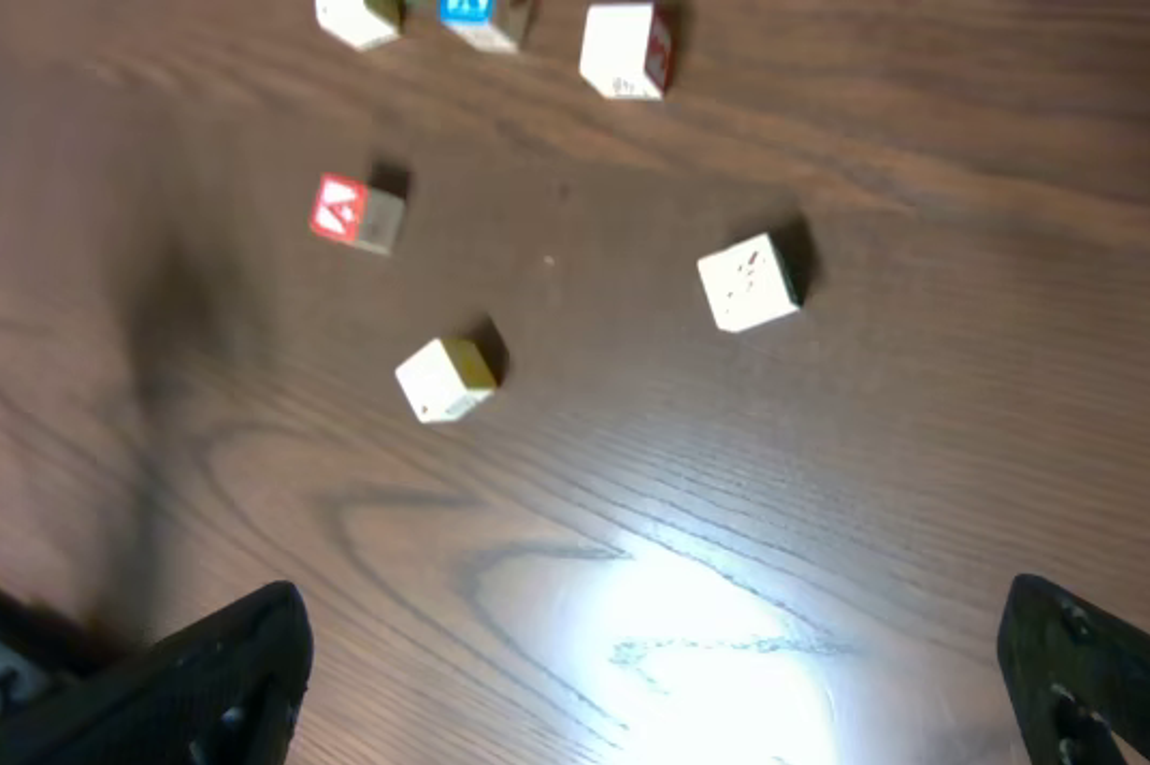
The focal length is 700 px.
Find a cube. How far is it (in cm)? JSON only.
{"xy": [749, 291], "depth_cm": 27.7}
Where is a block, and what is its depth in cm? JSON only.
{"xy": [626, 52], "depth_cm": 29.3}
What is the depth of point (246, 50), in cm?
41.8
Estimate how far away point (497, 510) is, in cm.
35.6
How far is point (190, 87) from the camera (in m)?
0.44
